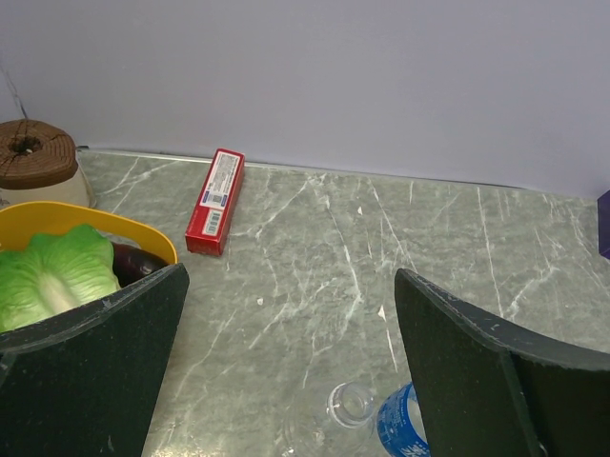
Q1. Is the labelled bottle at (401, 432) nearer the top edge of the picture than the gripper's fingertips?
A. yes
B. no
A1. B. no

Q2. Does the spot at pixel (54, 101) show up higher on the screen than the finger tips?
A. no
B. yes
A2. B. yes

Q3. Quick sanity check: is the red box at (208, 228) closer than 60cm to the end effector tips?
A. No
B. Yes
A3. B. Yes

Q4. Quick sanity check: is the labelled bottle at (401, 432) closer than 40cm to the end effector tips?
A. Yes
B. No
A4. A. Yes

